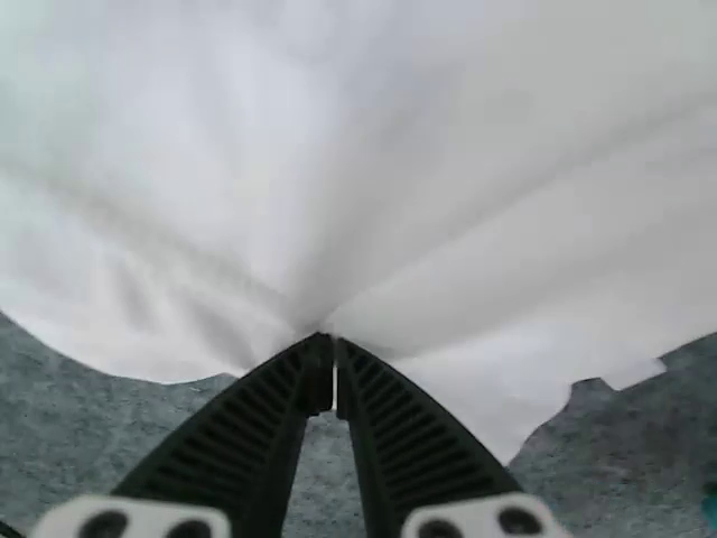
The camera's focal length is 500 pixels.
Give the depth of the point at x=164, y=46 relative to the camera. Report lengths in m. No need to be exact. Number only.

0.10

Is the distance from the camera to the point at x=475, y=90 greater than the distance to the point at x=400, y=243? (yes/no)

No

How far is the point at x=164, y=46 from the point at x=400, y=243 (m)? No need to be exact. Number only.

0.07

Less than 0.2 metres from the camera: is that where the point at x=691, y=33 is? (yes/no)

Yes

How far would I have to move to get from the point at x=152, y=423 to the point at x=558, y=156 in a straight line (m)? No need to be exact. Number only.

0.16

Can you measure the point at x=475, y=90 to the point at x=296, y=117 (m)? No need to be exact. Number only.

0.04

What's the distance to the point at x=152, y=423 from the camera position (m)? No need to be exact. Number only.

0.18

the point at x=558, y=156 further than 0.07 metres from cam
(yes/no)

Yes

